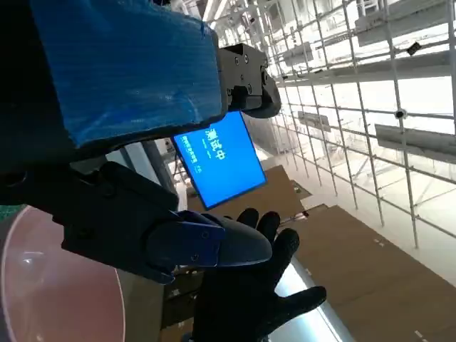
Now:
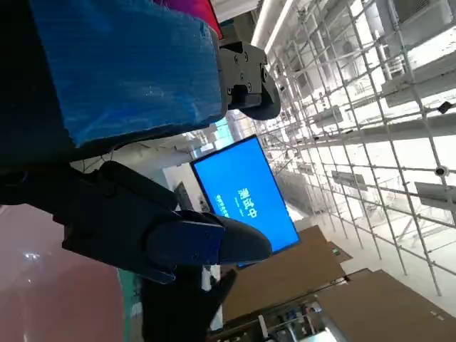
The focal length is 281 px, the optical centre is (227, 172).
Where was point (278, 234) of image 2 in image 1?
[246, 175]
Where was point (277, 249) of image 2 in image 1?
[245, 189]
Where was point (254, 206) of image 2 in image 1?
[221, 148]
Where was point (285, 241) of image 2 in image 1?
[252, 182]
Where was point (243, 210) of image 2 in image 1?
[210, 152]
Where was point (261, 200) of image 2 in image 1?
[230, 142]
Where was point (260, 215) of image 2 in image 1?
[228, 157]
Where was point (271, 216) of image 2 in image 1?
[240, 158]
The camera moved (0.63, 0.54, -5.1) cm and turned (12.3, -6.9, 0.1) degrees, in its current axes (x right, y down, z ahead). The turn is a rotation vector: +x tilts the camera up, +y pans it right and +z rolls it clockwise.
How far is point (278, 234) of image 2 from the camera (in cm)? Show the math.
Same point in image 1: (246, 175)
Lens distortion: small
Corrected for the turn = (246, 175) rotated by (-12.3, 6.9, -0.1) degrees = (282, 237)
Shift in x = 282 − 278 = 4 px, too small to triangulate
Estimated depth ≈ 143.9 cm
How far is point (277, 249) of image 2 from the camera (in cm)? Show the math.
Same point in image 1: (245, 189)
Lens distortion: small
Corrected for the turn = (245, 189) rotated by (-12.3, 6.9, -0.1) degrees = (281, 252)
Shift in x = 281 − 277 = 4 px, too small to triangulate
Estimated depth ≈ 143.4 cm
